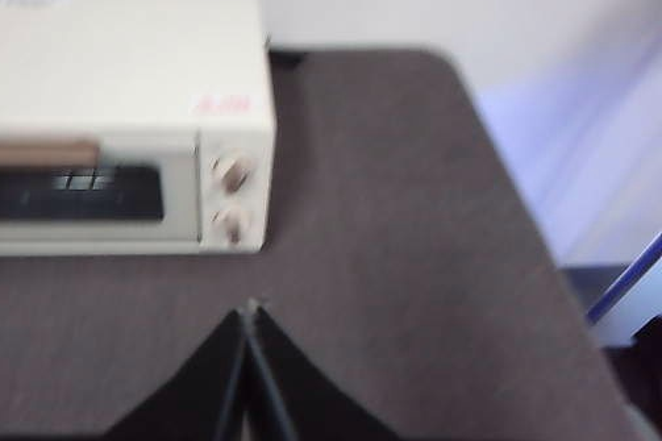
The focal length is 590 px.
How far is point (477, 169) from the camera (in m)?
0.77
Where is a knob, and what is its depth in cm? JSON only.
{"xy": [233, 167], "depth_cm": 51.2}
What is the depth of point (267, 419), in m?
0.10
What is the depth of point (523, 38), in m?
0.96
